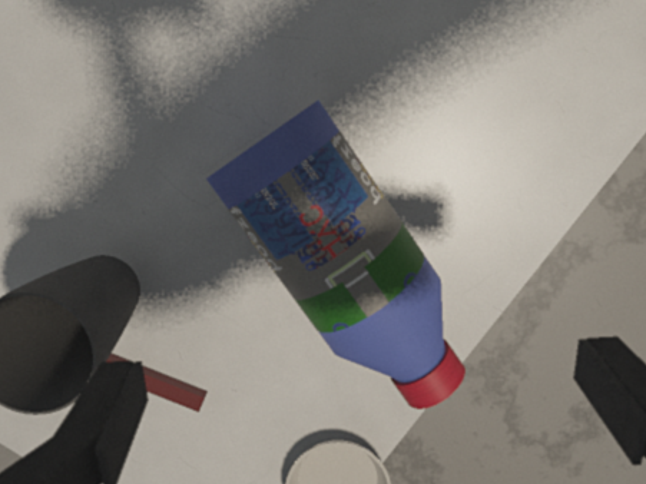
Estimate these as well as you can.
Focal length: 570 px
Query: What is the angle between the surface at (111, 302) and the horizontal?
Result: 85 deg
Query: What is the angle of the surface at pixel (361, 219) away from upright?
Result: 55 deg
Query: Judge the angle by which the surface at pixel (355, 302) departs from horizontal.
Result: 7 deg
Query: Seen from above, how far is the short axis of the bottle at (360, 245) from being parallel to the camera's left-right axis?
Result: 34 deg
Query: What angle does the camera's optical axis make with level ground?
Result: 76 deg
